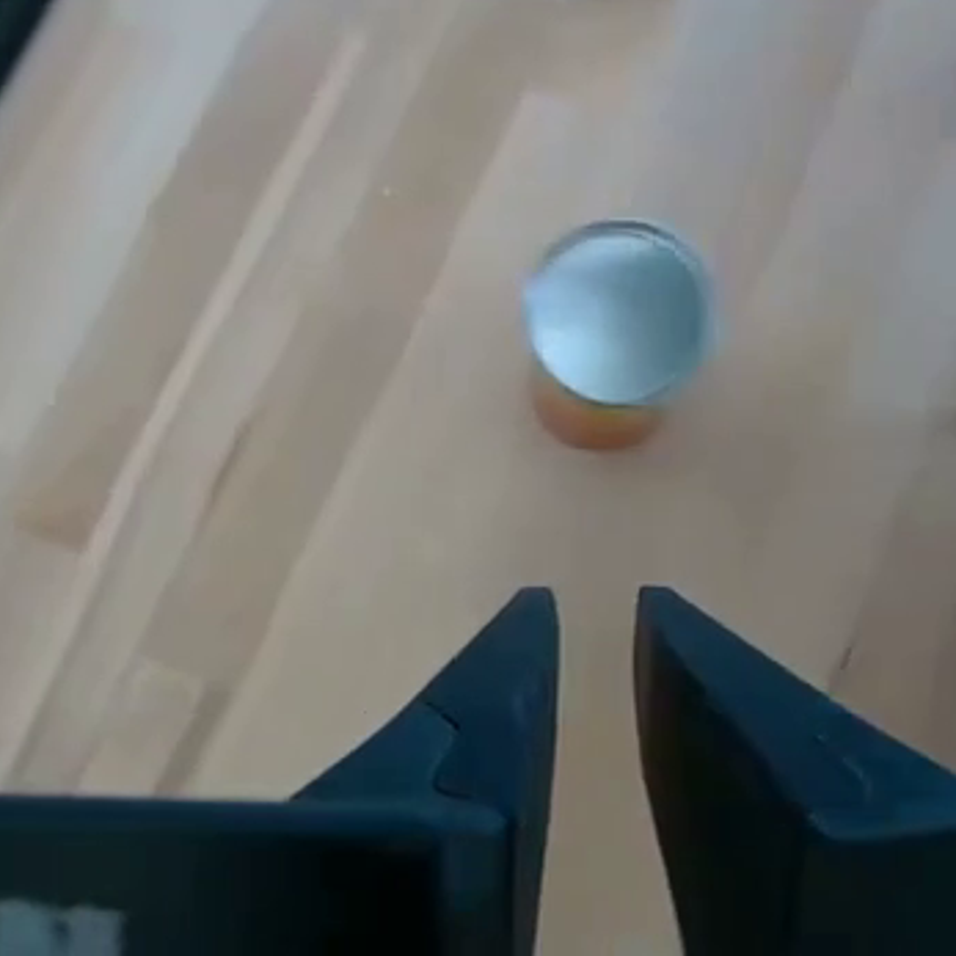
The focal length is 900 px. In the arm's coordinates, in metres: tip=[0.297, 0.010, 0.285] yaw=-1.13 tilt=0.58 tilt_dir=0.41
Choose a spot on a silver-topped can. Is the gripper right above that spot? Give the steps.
Silver-topped can: at (618, 293)
Where the gripper would land: (521, 664)
Gap right in the picture ≈ 0.032 m
Gap up in the picture ≈ 0.127 m
Picture right, in the arm's axes = (cos(yaw), sin(yaw)) = (cos(-1.13), sin(-1.13)) = (0.427, -0.904)
Picture up, in the arm's axes = (-sin(yaw), cos(yaw)) = (0.904, 0.427)
Move = gap right × picture right + gap up × picture up = 0.032 × (0.427, -0.904) + 0.127 × (0.904, 0.427) = (0.128, 0.025) m
New position = tip + move = (0.297, 0.010) + (0.128, 0.025) = (0.425, 0.035) m
Distance to move = √(0.128² + 0.025²) = 0.130 m
Lined up (within 0.02 m)? 0.130 ≥ 0.02, so no
